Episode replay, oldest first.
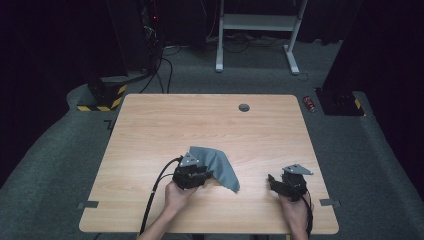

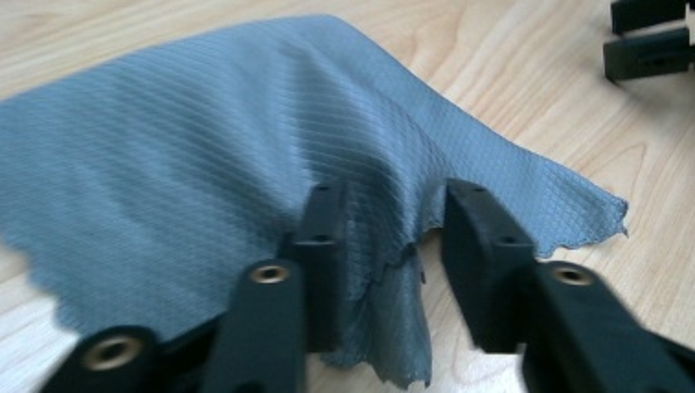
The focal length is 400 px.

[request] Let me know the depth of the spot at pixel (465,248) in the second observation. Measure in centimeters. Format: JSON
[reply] {"result_cm": 8.5}
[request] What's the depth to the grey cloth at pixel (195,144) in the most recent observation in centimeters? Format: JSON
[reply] {"result_cm": 10.6}
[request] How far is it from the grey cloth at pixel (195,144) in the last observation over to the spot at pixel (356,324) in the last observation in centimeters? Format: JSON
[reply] {"result_cm": 6.3}
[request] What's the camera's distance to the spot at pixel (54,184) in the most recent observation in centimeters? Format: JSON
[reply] {"result_cm": 12.3}
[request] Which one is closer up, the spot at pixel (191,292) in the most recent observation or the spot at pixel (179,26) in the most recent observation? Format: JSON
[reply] {"result": "spot at pixel (191,292) in the most recent observation"}
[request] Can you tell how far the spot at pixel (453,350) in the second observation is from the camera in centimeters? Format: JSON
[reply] {"result_cm": 13.1}
